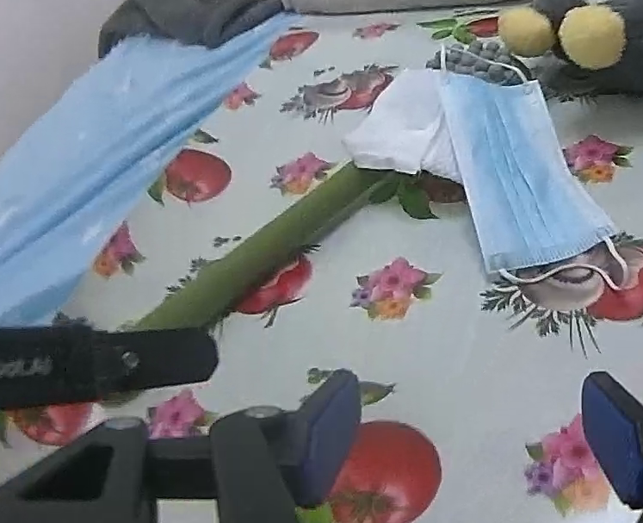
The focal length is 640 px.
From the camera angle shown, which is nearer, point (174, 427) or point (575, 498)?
point (575, 498)

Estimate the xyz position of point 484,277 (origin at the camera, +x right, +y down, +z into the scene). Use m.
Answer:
(0.105, 0.010, 0.406)

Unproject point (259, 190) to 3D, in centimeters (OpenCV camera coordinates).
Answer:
(-5.6, -6.2, 56.6)

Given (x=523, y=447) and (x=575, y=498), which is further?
(x=523, y=447)

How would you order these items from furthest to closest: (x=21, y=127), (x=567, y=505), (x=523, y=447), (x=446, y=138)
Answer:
(x=21, y=127)
(x=446, y=138)
(x=523, y=447)
(x=567, y=505)

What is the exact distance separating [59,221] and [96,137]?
0.167m

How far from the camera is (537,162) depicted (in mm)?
453

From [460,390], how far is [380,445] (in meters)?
0.055

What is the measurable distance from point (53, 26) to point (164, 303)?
4.388 feet

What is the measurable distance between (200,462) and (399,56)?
628mm

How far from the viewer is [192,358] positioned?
0.214m

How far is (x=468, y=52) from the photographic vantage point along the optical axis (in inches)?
20.53

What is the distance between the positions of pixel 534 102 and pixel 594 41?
8.0cm

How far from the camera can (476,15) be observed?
690 millimetres

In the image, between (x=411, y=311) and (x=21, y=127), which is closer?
(x=411, y=311)

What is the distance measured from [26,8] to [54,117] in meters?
0.700

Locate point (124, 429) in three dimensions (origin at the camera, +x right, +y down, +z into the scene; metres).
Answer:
(-0.030, 0.025, 0.091)

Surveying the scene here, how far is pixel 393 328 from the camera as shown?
399 mm

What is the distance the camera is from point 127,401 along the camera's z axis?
433 mm

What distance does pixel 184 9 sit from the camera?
0.948m

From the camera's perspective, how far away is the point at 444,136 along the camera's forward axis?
1.482 feet

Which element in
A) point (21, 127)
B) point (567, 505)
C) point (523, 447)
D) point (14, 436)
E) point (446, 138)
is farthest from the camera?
point (21, 127)

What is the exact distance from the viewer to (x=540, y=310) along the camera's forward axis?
36.8cm
